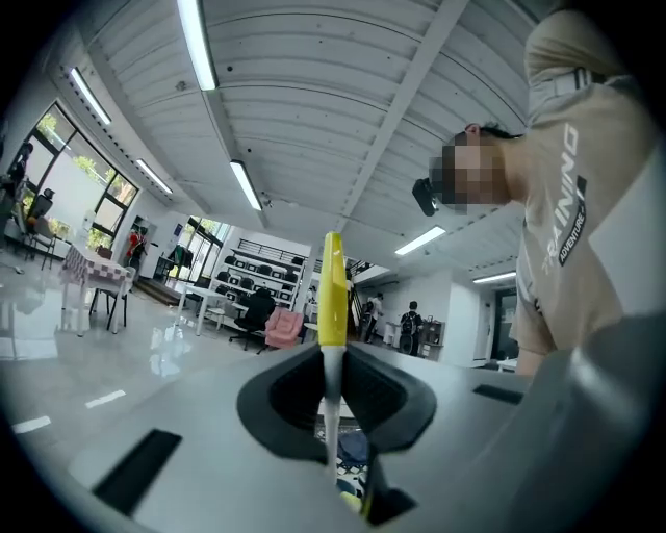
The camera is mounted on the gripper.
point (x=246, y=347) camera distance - 241 centimeters
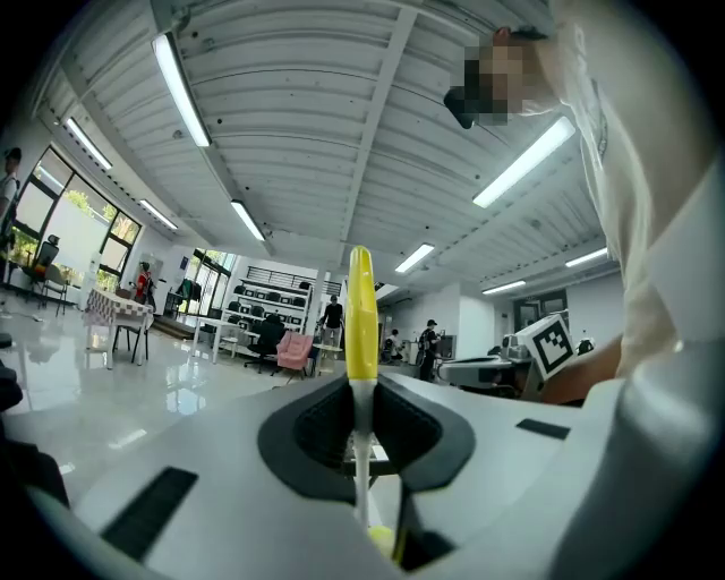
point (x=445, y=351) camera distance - 415 centimeters
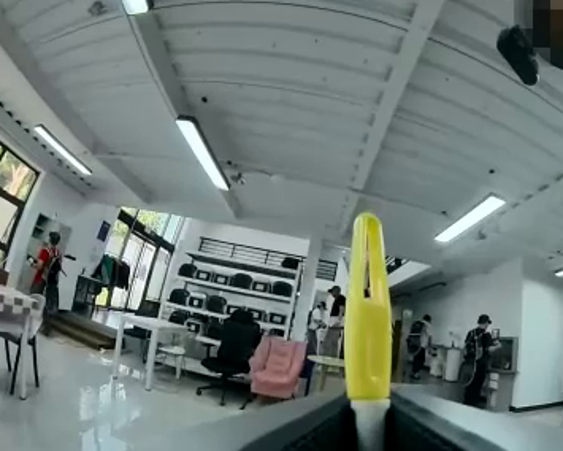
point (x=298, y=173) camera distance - 308 centimeters
